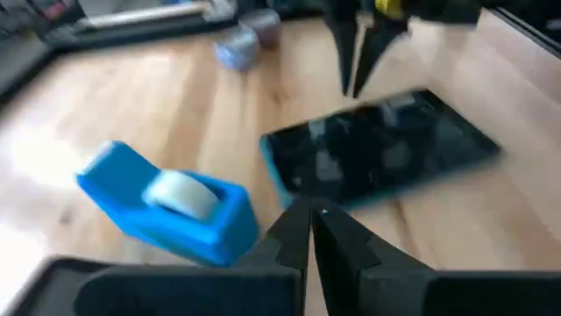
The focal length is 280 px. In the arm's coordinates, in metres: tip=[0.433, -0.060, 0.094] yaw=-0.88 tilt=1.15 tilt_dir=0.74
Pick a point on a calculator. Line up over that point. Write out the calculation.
Calculator: pixel (395, 145)
Where the gripper would land: (317, 304)
Gap right in the picture ≈ 0.084 m
Gap up in the picture ≈ 0.135 m
Picture right, in the arm's axes = (cos(yaw), sin(yaw)) = (cos(-0.88), sin(-0.88)) = (0.637, -0.771)
Picture up, in the arm's axes = (-sin(yaw), cos(yaw)) = (0.771, 0.637)
Move = gap right × picture right + gap up × picture up = 0.084 × (0.637, -0.771) + 0.135 × (0.771, 0.637) = (0.158, 0.021) m
Goal = tip + move = (0.433, -0.060) + (0.158, 0.021) = (0.591, -0.039) m
Length of the move = √(0.158² + 0.021²) = 0.159 m
Lined up to begin with (within 0.02 m)? 0.159 ≥ 0.02, so no
